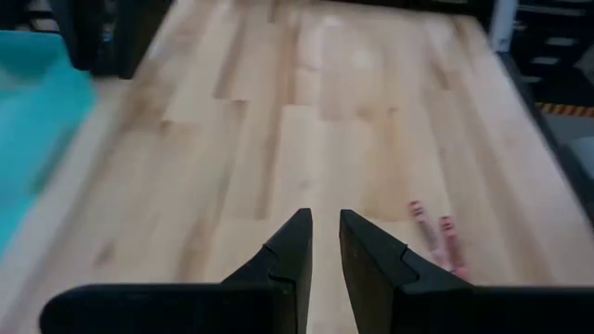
Q1. From where the fingers are now, what move reaches the teal tray at 46,89? Give all three directions. I need it in m. Answer in JSON. Count right and down and forward as positive.
A1. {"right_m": -0.237, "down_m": -0.032, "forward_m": 0.177}

